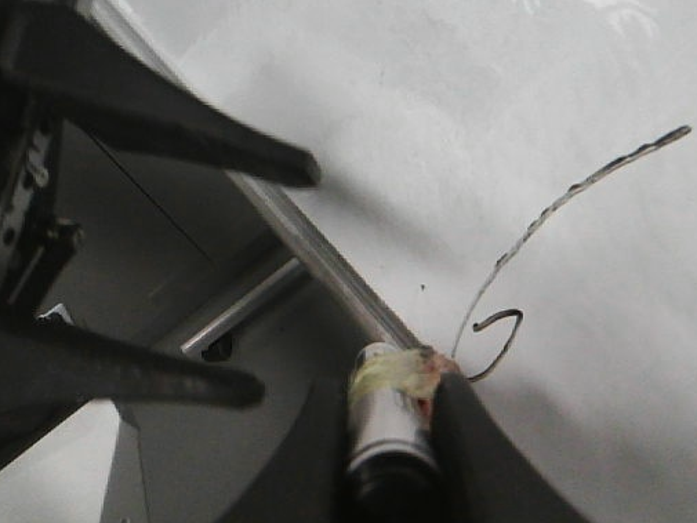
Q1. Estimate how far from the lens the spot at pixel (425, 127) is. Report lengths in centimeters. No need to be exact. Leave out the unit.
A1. 26

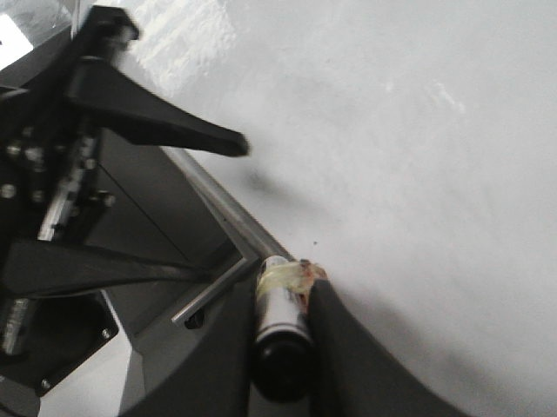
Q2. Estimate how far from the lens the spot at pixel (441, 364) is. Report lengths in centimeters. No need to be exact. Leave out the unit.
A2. 21

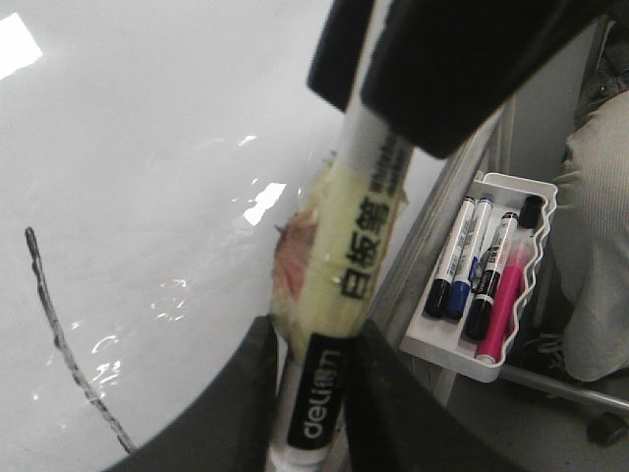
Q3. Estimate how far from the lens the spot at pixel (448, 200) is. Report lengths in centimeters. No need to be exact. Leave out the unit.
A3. 28

